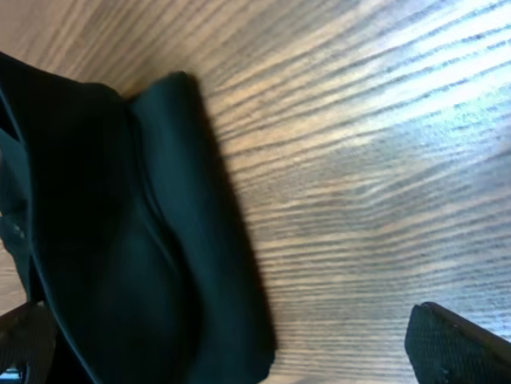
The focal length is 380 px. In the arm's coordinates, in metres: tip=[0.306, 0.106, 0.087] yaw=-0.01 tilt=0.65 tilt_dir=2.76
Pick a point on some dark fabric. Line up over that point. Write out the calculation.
Dark fabric: pixel (121, 228)
Going straight down, the gripper lands at: (356, 222)
Error right in the image ≈ -0.108 m
Error up in the image ≈ -0.011 m
Image right, in the arm's axes = (cos(yaw), sin(yaw)) = (cos(-0.01), sin(-0.01)) = (1.000, -0.010)
Image up, in the arm's axes = (-sin(yaw), cos(yaw)) = (0.010, 1.000)
Move = error right × image right + error up × image up = -0.108 × (1.000, -0.010) + (-0.011) × (0.010, 1.000) = (-0.108, -0.010) m
New position = tip + move = (0.306, 0.106) + (-0.108, -0.010) = (0.198, 0.096) m
Length of the move = √((-0.108)² + (-0.010)²) = 0.108 m
Already lined up (within 0.02 m)? 0.108 ≥ 0.02, so no
